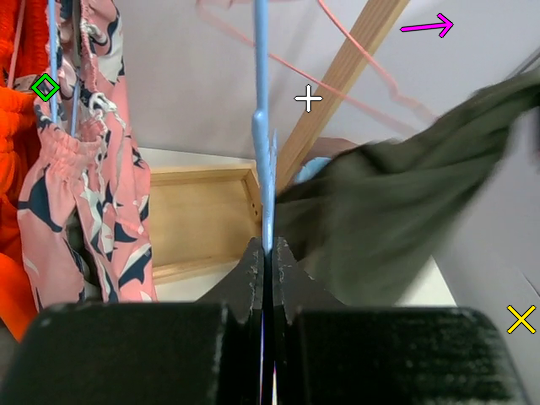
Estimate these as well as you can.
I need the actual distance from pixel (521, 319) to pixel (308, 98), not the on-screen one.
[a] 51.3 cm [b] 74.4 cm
[b] 74.4 cm
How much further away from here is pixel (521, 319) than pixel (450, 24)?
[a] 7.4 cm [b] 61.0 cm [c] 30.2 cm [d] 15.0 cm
[d] 15.0 cm
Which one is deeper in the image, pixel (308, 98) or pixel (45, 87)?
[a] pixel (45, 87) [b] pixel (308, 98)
[b] pixel (308, 98)
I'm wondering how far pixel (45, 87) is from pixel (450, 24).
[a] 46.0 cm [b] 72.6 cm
[b] 72.6 cm
